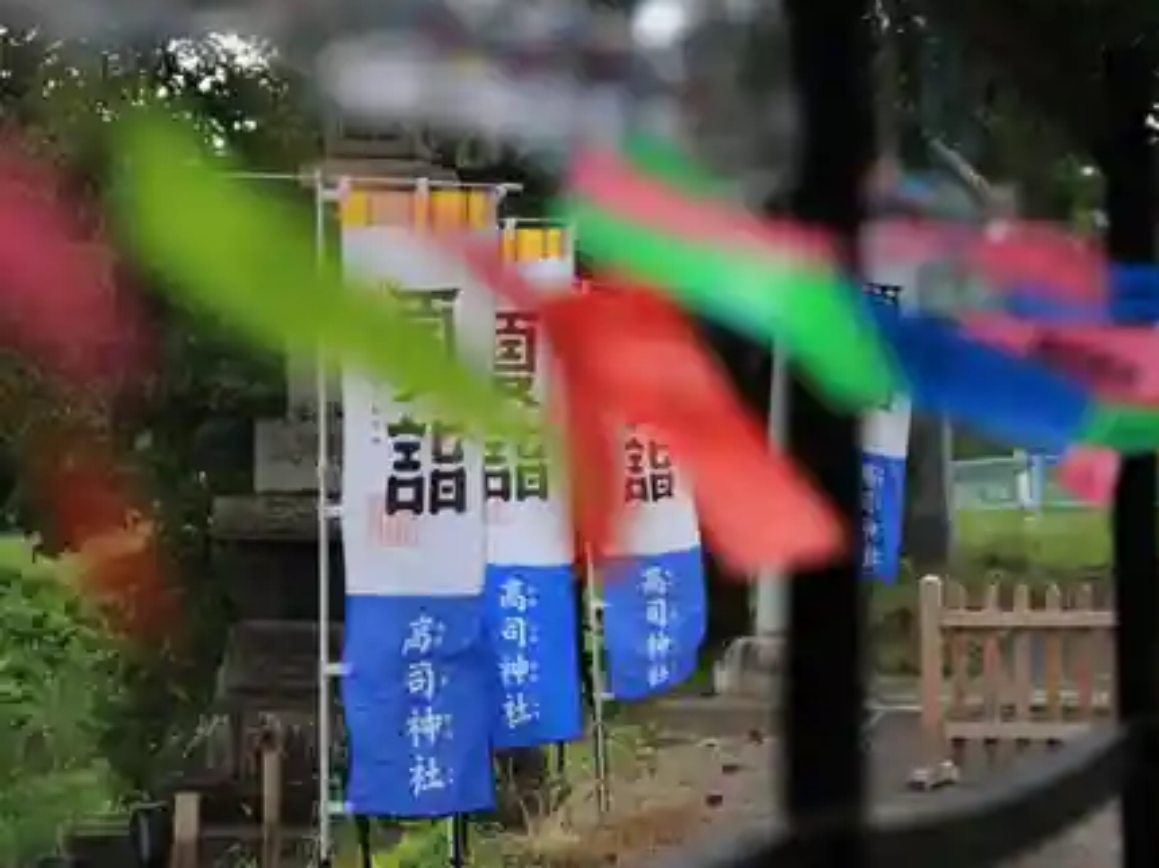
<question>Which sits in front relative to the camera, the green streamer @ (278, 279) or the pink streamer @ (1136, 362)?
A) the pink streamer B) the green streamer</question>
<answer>B</answer>
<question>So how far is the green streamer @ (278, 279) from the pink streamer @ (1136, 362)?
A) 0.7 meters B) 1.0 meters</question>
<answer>B</answer>
